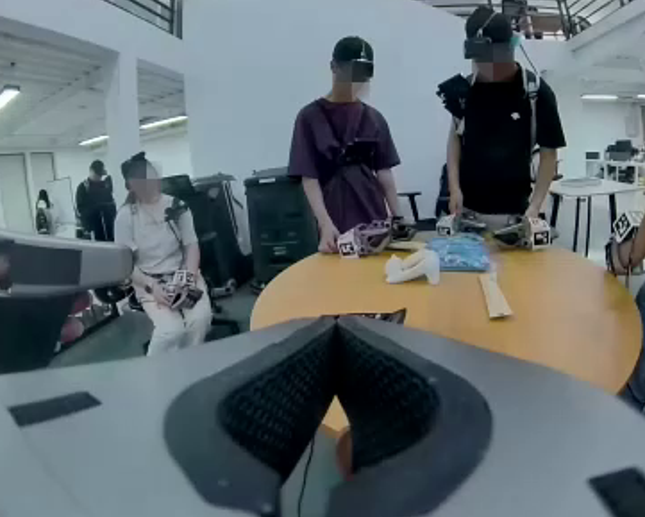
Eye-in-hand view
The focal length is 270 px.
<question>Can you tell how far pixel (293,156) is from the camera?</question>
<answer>approximately 3.5 feet</answer>
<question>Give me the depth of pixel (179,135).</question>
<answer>approximately 13.2 feet</answer>
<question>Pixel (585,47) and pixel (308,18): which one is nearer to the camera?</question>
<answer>pixel (308,18)</answer>
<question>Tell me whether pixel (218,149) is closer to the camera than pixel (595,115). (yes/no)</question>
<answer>yes</answer>
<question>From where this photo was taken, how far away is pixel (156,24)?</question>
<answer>approximately 6.5 feet</answer>
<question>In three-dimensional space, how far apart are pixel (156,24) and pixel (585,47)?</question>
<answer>approximately 22.4 feet</answer>
